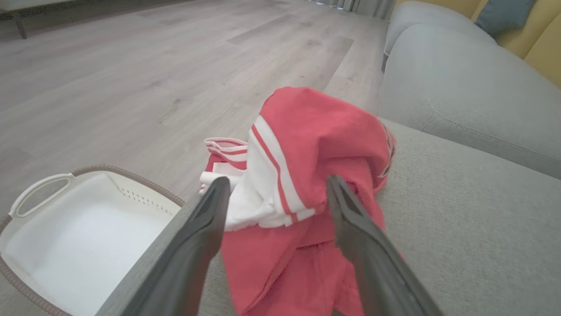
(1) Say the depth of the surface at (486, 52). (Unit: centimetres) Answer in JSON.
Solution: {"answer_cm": 92.0}
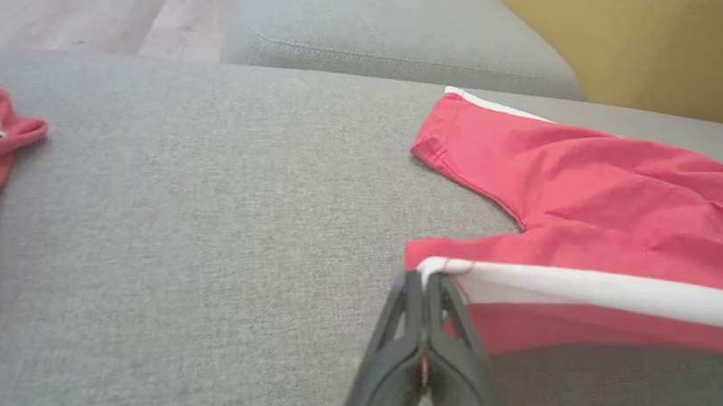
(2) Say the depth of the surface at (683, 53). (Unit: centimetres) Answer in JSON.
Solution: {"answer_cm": 60.9}
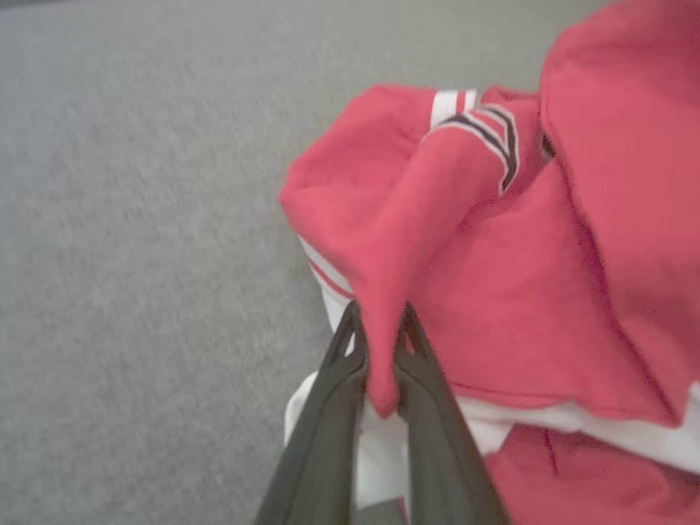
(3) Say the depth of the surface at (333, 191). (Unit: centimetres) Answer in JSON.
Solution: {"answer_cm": 10.7}
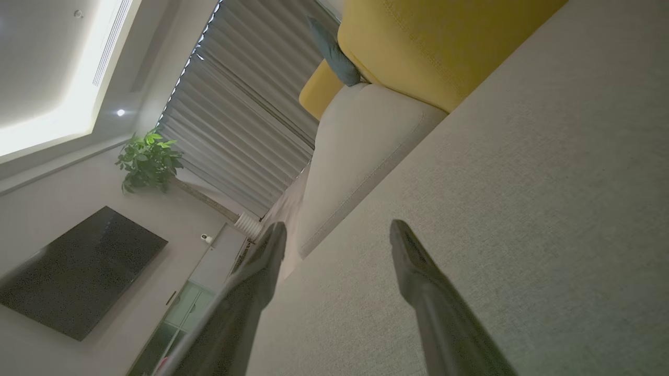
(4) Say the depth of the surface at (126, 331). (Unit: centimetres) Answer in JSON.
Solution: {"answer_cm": 211.9}
